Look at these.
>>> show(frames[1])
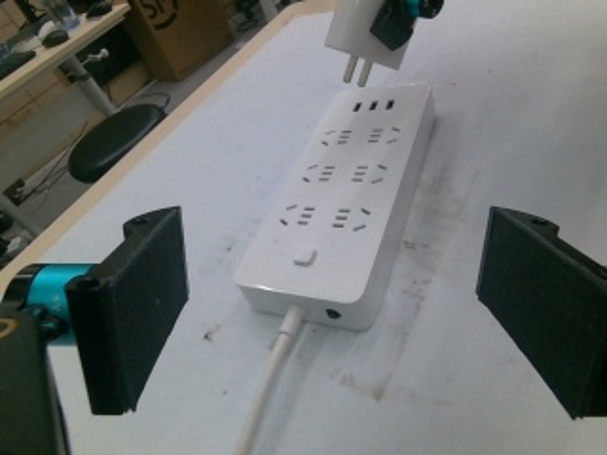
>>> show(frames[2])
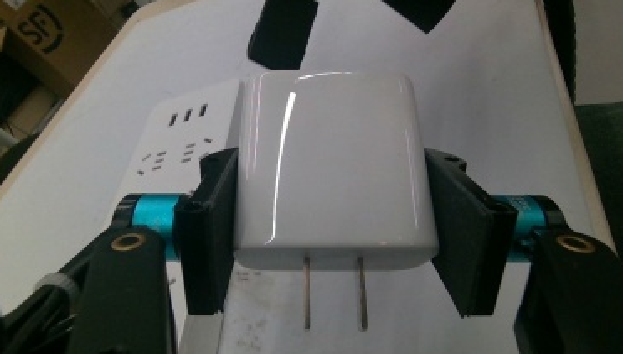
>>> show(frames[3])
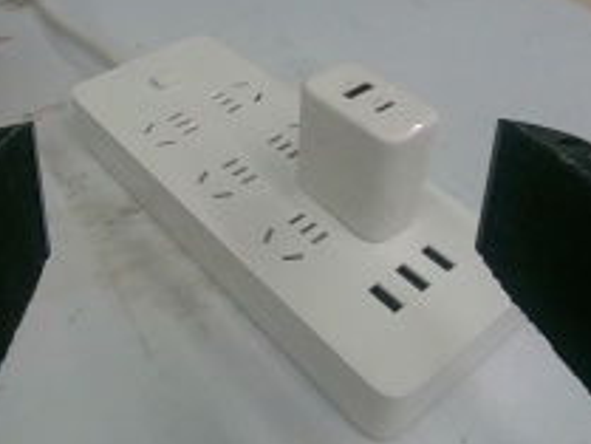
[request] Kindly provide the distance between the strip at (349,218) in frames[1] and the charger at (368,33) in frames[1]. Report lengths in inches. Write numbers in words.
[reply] Four inches.
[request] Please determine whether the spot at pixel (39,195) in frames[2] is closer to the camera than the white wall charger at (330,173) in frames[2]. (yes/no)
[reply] No.
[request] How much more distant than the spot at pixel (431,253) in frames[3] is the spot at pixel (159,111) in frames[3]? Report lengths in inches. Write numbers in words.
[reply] Two inches.
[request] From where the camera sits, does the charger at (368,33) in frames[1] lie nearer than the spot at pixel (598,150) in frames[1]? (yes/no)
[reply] Yes.
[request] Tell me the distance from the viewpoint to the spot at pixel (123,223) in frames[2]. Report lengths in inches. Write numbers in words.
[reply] Three inches.
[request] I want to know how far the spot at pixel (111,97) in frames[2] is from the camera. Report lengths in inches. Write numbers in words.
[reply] Sixteen inches.
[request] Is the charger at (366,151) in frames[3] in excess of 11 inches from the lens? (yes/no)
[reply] No.
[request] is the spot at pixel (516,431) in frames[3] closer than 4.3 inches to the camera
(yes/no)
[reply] No.
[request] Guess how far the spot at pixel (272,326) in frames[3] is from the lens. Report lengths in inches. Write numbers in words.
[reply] Nine inches.
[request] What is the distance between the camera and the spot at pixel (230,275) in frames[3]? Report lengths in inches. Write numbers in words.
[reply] Nine inches.
